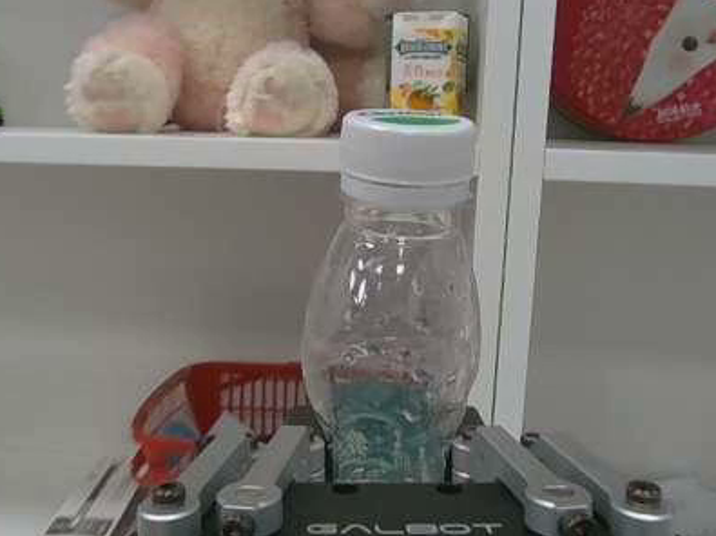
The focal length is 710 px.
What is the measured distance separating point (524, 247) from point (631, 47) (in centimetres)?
23.0

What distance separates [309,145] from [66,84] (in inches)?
14.13

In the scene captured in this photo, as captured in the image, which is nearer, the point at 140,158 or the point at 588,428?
the point at 140,158

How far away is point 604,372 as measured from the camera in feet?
2.246

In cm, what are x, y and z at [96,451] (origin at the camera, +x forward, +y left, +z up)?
(74.1, 27.4, -19.4)

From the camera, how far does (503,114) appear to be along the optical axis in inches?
16.18

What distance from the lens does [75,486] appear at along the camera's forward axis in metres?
0.678

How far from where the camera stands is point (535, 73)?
404 mm

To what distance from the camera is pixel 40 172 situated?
0.678 metres

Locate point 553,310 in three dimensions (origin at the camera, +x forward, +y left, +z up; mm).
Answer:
(675, -185, -40)

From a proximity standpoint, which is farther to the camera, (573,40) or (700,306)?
(700,306)

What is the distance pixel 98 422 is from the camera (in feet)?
2.412

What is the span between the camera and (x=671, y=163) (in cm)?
41.1

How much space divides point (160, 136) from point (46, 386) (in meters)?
0.417

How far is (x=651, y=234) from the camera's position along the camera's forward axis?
0.652m

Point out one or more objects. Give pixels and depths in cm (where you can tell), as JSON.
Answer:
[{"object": "small carton", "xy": [430, 62], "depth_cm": 43.4}, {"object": "clear plastic bottle", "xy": [390, 308]}]

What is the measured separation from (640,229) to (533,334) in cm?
13.7

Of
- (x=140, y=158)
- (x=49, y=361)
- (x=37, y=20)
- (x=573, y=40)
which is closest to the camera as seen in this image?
(x=140, y=158)
